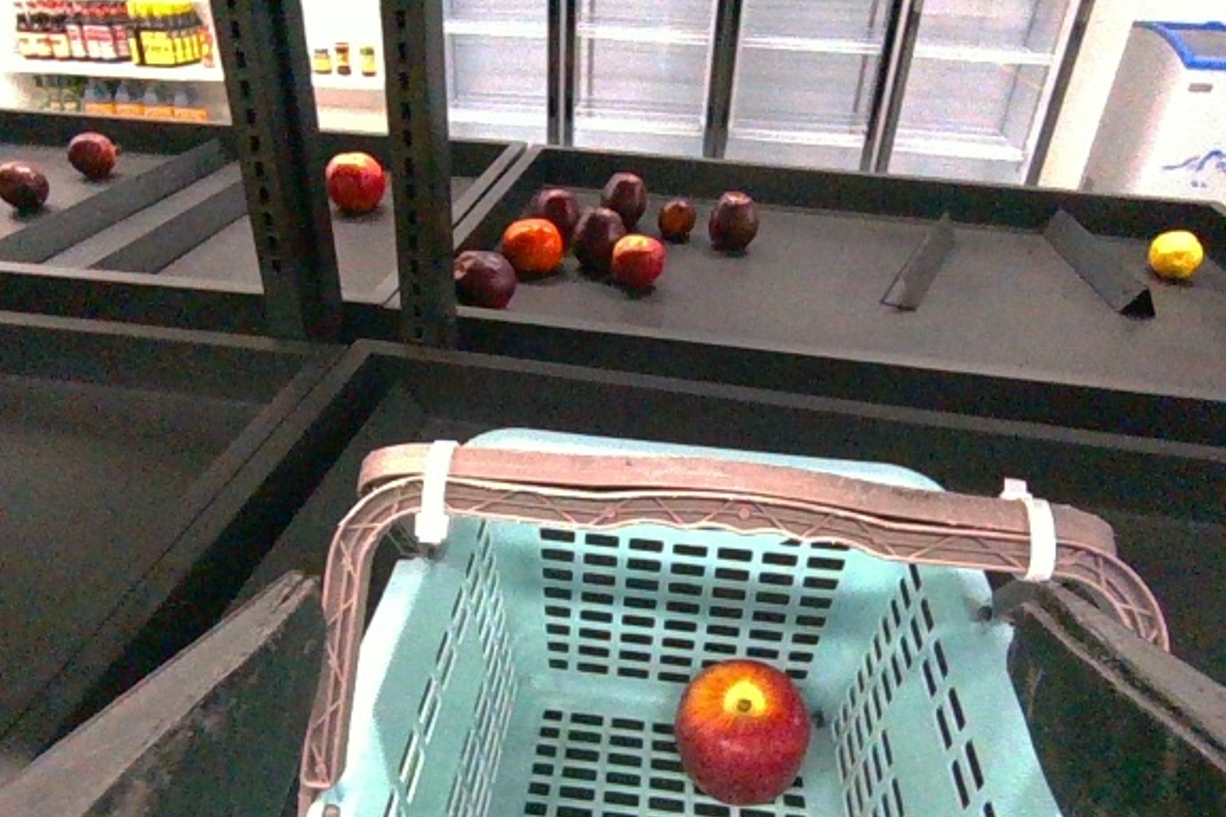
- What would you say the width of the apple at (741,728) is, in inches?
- 3.1 inches
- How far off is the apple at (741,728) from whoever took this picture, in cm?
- 50.3 centimeters
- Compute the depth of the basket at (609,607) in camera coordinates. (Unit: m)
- 0.561 meters
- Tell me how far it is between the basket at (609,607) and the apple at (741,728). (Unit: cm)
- 11.3 centimeters
